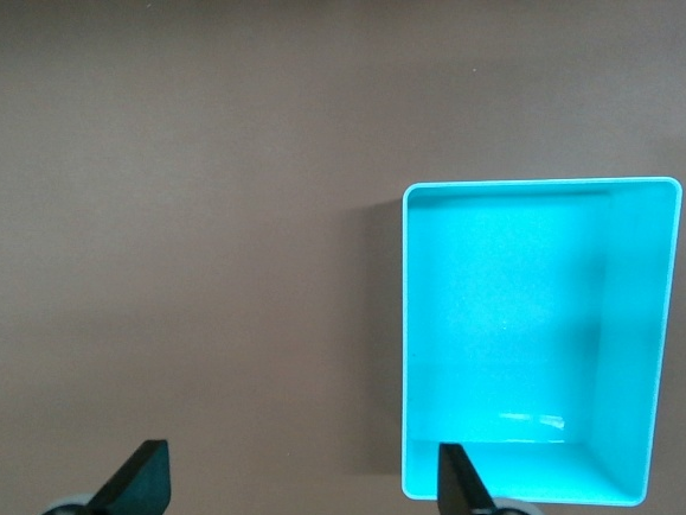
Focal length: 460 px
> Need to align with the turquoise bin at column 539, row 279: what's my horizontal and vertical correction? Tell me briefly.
241 mm to the right and 27 mm up, roughly.
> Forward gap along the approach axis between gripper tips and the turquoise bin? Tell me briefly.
I'd say 354 mm.
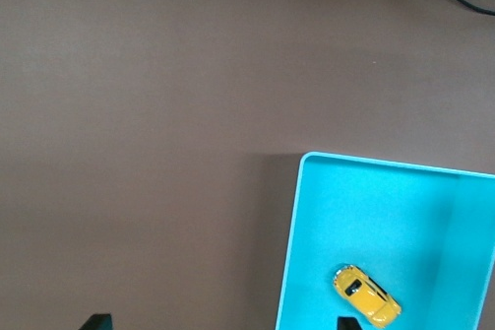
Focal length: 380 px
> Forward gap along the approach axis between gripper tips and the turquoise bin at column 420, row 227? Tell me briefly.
I'd say 368 mm.
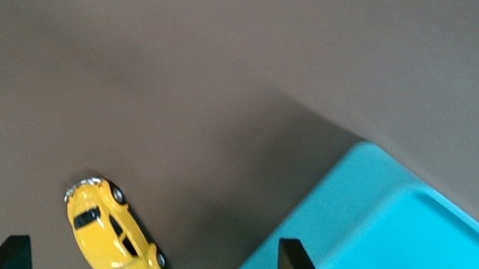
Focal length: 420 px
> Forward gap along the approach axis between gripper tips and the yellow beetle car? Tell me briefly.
I'd say 161 mm.
